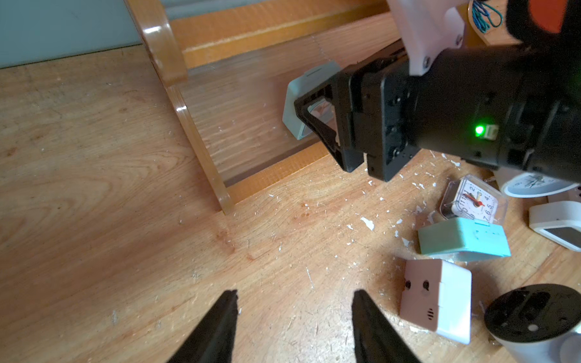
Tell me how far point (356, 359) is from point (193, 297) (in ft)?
0.543

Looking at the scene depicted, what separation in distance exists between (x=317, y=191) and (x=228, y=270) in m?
0.126

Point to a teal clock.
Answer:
[295,93]

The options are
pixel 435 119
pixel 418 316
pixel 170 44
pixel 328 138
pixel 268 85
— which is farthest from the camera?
pixel 268 85

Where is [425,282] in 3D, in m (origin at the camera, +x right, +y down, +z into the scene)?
(0.134, 0.094, 0.217)

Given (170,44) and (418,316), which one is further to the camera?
(418,316)

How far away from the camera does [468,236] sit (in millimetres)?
218

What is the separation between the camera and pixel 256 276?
0.220 meters

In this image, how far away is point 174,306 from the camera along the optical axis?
0.199m

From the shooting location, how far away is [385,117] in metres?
0.123

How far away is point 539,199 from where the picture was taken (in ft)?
1.105

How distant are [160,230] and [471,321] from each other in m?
0.359

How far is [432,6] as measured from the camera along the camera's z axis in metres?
0.105

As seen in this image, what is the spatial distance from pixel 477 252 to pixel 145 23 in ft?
0.991

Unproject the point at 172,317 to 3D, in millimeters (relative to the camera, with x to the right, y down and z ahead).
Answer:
(-105, 113, 196)

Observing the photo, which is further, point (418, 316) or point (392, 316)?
point (392, 316)

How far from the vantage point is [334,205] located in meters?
0.260

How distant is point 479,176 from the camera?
12.72 inches
